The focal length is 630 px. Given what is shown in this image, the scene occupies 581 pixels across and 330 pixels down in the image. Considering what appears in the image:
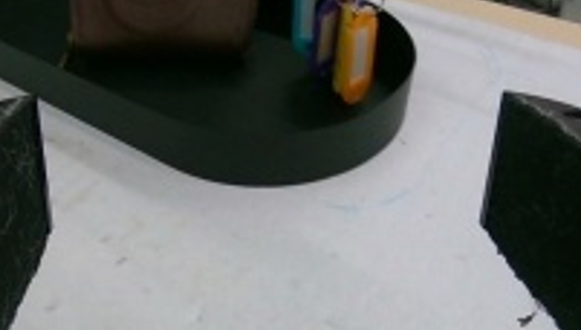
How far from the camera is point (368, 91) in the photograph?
344mm

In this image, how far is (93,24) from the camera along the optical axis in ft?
1.13

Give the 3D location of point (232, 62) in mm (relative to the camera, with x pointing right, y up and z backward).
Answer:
(-34, 60, -365)

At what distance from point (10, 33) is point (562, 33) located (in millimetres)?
359

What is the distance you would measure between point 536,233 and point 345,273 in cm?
15.5

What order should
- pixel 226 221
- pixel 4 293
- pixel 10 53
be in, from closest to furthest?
pixel 4 293
pixel 226 221
pixel 10 53

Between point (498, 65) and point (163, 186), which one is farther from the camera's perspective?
point (498, 65)

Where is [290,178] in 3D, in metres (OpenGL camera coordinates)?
(-0.001, -0.006, -0.281)

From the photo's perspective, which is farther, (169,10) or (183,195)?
(169,10)

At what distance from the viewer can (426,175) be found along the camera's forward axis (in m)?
0.30

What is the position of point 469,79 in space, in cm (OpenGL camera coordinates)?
(9.7, 4.7, -36.0)

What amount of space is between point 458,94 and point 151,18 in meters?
0.17

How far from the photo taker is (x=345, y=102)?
0.32m

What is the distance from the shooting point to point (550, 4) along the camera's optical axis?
1.85 m

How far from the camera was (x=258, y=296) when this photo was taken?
0.777 ft

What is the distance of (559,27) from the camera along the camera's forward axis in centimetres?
44.3

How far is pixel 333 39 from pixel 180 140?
9.8cm

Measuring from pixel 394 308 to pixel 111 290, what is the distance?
10.6 centimetres

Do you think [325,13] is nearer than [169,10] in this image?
Yes

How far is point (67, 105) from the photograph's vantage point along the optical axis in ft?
1.04

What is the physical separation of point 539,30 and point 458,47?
0.08m

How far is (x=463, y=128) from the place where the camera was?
325 millimetres

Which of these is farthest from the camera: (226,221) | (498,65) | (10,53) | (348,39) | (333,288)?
(498,65)
